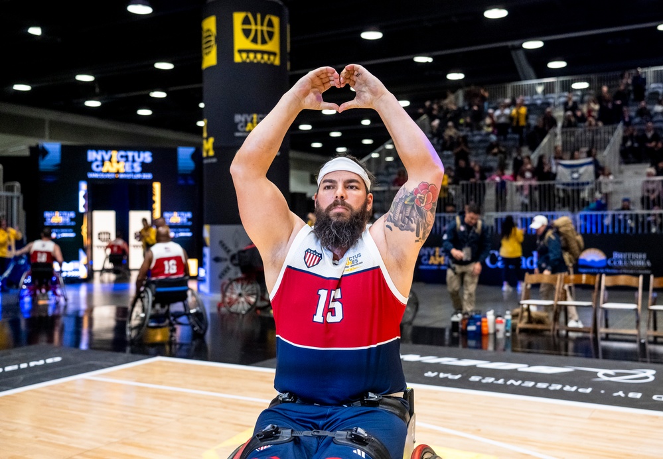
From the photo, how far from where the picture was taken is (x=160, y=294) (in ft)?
28.1

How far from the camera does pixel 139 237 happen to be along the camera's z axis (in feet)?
64.5

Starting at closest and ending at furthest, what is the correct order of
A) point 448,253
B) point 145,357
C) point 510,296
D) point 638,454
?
point 638,454 → point 145,357 → point 448,253 → point 510,296

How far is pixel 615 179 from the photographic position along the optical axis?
51.0ft

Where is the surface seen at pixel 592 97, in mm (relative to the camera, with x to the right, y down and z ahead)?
(7279, -3677, 19219)

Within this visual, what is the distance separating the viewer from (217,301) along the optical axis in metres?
13.0

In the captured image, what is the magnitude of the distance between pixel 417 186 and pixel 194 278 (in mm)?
16837

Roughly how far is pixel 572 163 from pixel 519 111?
121 inches

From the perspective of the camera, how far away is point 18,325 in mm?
10305

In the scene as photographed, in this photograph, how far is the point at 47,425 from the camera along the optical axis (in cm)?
509

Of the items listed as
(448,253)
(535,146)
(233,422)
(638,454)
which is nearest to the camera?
(638,454)

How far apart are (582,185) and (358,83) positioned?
14454mm

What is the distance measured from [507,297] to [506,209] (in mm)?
3843

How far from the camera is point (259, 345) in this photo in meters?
8.53

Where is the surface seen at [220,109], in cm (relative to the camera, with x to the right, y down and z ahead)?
(-202, -219, 1258)

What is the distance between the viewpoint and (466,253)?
964 cm

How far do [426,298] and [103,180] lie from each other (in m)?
9.71

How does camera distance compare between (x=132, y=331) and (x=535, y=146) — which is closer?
(x=132, y=331)

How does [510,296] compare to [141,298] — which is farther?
[510,296]

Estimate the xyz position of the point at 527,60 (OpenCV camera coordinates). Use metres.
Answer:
(5.67, -4.87, 19.88)

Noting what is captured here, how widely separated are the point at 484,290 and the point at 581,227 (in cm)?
273

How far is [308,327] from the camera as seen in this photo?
272 cm

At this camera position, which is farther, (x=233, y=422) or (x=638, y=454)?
(x=233, y=422)
